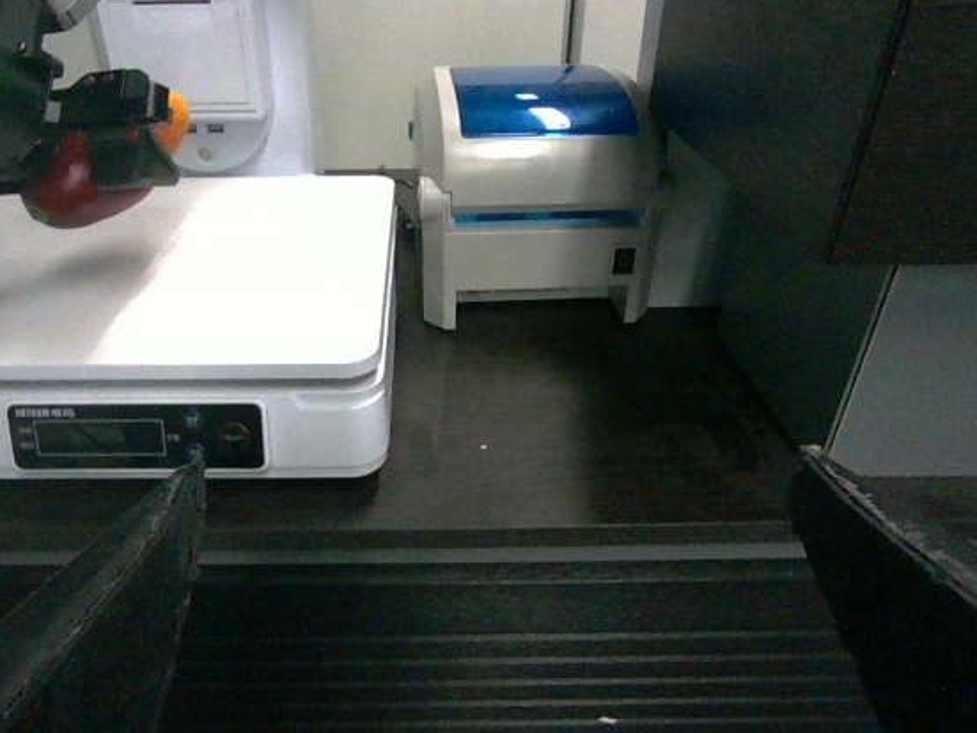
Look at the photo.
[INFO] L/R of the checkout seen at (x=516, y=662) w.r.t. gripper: Right.
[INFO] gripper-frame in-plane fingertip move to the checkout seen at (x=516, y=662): 4.5 cm right and 31.9 cm down.
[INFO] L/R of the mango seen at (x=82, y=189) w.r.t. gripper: Left.
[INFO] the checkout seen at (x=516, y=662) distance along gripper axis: 18.8 cm.
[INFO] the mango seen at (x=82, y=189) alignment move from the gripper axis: 18.4 cm left and 5.2 cm down.
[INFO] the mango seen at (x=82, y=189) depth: 35.8 cm.
